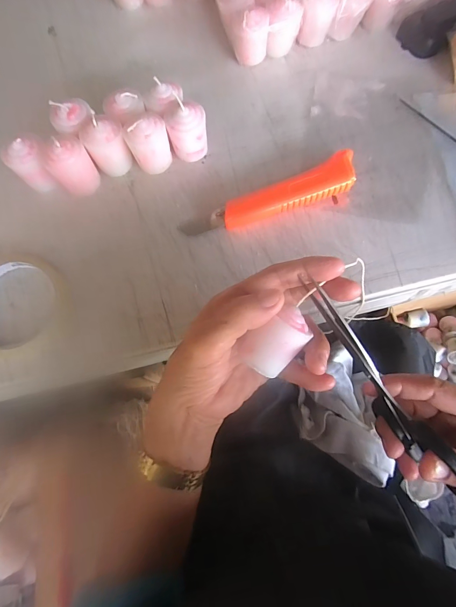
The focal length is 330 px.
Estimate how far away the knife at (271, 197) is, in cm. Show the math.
Edges: (183, 234), (353, 155)
Real span across the view ≈ 17.2 cm
Span in pixels = √((353 − 183)² + (234 − 155)²) = 187 px
Depth = focal length × real span ÷ span in pixels = 330 × 17.2 ÷ 187 = 30.4 cm
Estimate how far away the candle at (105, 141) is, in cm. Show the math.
Edges: (91, 113), (129, 170)
Real span across the view ≈ 6.5 cm
Span in pixels = √((129 − 91)² + (170 − 113)²) = 69 px
Depth = focal length × real span ÷ span in pixels = 330 × 6.5 ÷ 69 = 31.1 cm
